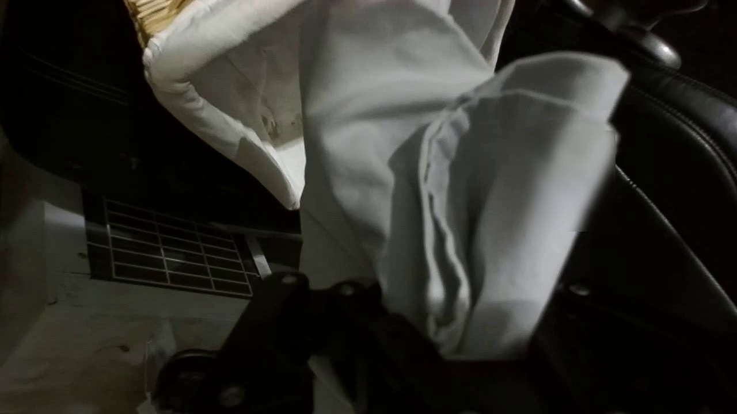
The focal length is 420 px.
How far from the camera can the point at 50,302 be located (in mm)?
474

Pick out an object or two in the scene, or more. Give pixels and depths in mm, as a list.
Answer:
- white fabric liner (189,106): 290 mm
- dark grid grille (173,248): 679 mm
- pale housing (60,253): 520 mm

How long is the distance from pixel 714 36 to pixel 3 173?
97.5cm

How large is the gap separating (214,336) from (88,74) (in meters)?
0.404

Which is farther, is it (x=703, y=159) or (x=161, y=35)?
(x=703, y=159)

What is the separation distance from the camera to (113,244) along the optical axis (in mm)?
593

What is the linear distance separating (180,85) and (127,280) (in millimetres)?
402

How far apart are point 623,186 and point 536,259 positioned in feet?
1.743

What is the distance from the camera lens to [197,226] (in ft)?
2.511

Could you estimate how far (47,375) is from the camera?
520mm

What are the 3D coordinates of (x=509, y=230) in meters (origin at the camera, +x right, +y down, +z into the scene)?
(0.037, 0.006, 0.113)

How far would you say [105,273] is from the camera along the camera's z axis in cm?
55.2

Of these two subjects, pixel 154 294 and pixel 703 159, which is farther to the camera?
pixel 154 294

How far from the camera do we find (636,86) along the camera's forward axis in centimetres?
51.9

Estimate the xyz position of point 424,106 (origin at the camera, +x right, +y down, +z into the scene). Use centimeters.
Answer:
(1.8, -3.5, 14.4)

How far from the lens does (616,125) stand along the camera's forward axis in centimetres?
54.1

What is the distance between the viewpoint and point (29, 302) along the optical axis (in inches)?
19.37

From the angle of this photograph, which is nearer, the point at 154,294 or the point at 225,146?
the point at 225,146
